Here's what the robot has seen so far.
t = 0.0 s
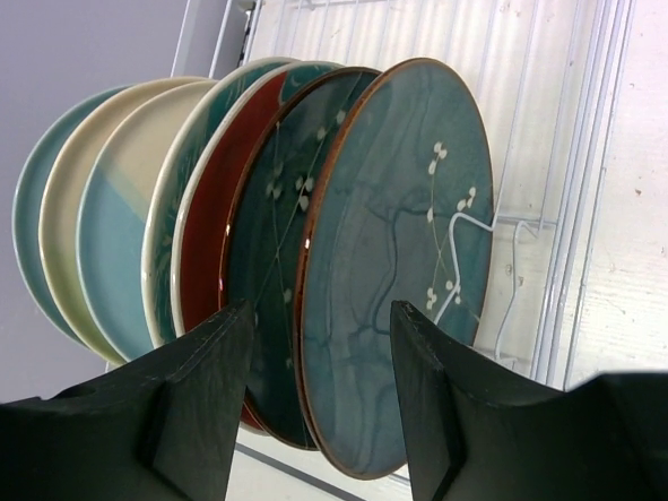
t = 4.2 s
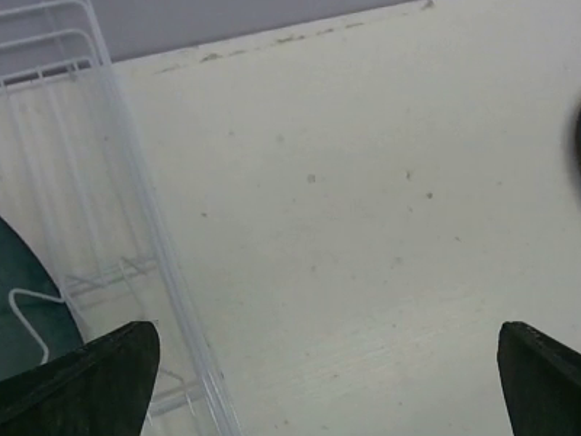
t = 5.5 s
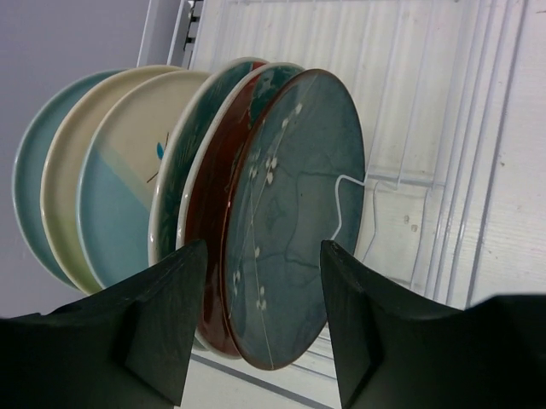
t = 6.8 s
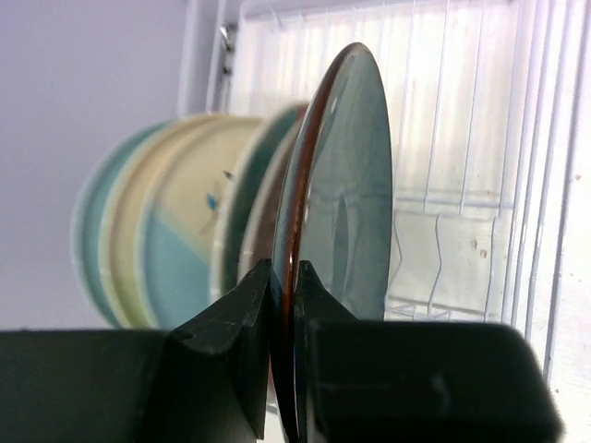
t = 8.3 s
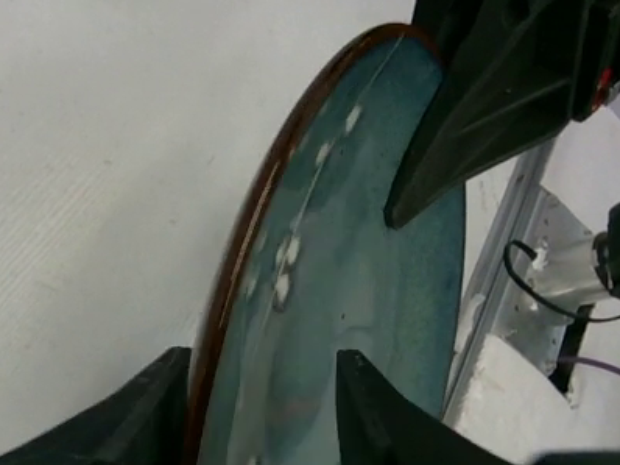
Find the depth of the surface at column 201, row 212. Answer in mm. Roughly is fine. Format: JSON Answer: {"result_mm": 475}
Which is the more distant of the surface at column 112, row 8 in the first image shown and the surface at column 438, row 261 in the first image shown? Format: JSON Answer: {"result": "surface at column 112, row 8 in the first image shown"}
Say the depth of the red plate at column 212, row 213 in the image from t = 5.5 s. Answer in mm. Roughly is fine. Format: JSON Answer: {"result_mm": 168}
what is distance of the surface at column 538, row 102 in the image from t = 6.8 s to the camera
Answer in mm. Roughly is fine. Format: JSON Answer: {"result_mm": 312}
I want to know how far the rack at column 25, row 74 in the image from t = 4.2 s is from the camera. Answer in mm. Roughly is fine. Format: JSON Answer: {"result_mm": 515}
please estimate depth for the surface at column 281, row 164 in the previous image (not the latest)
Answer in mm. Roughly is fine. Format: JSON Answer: {"result_mm": 187}
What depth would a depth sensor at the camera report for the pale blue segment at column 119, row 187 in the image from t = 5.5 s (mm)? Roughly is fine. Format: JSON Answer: {"result_mm": 227}
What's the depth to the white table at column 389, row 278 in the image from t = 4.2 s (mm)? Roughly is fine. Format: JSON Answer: {"result_mm": 474}
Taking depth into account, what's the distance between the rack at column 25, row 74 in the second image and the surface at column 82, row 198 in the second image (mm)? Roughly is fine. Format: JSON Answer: {"result_mm": 123}
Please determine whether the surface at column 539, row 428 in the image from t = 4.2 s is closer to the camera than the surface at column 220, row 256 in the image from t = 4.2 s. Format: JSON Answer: {"result": true}
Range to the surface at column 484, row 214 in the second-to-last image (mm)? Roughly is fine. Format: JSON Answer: {"result_mm": 327}
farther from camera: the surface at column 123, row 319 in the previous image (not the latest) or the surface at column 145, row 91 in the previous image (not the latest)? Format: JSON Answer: {"result": "surface at column 145, row 91 in the previous image (not the latest)"}
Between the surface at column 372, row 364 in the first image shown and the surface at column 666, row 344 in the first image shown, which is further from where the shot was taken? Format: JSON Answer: {"result": "surface at column 666, row 344 in the first image shown"}
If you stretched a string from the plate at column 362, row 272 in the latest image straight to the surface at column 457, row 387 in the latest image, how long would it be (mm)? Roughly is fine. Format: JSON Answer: {"result_mm": 398}
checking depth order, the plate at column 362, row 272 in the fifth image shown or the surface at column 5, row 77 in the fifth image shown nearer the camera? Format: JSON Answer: {"result": "plate at column 362, row 272 in the fifth image shown"}
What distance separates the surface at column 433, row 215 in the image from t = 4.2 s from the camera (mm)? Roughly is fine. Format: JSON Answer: {"result_mm": 499}
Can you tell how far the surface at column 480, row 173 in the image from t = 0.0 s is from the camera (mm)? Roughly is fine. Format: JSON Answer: {"result_mm": 288}
